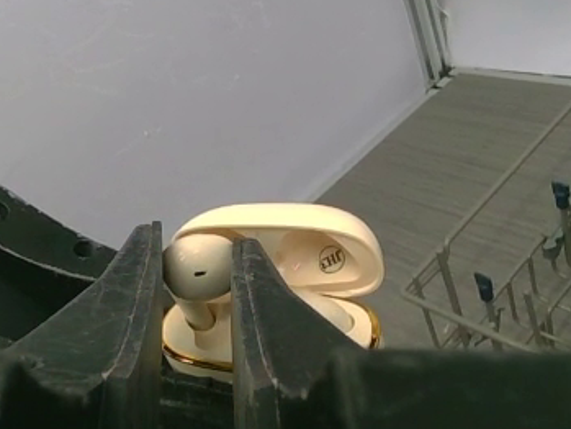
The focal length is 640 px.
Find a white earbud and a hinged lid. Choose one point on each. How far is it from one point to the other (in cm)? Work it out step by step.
White earbud: at (198, 261), depth ≈ 14.2 cm
Hinged lid: at (326, 252), depth ≈ 15.0 cm
Offset in the image plane ≈ 3.0 cm
Depth offset = 15.0 − 14.2 = 0.8 cm
Total distance = √(offset in the image plane² + depth offset²) = √(3.0² + 0.8²) = 3.1 cm
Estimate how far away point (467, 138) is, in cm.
74.3
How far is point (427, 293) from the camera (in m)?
0.587
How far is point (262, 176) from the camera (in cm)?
80.8
